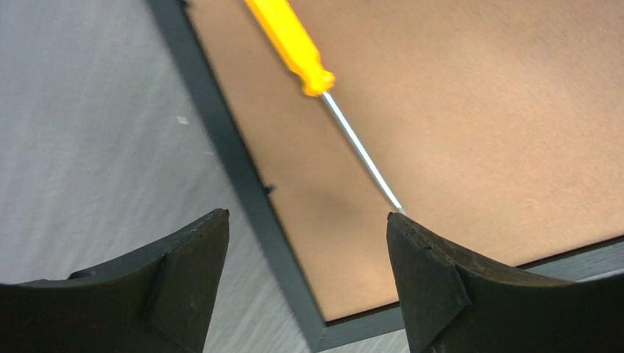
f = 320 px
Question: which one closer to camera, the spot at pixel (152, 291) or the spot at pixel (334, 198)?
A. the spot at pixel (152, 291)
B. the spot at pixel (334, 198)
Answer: A

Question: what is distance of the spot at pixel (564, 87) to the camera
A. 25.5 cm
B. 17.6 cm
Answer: B

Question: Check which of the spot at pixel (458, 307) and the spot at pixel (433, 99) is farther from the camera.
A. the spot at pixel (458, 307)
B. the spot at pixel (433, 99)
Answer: B

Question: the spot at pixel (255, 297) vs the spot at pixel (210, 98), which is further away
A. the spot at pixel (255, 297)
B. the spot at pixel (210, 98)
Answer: A

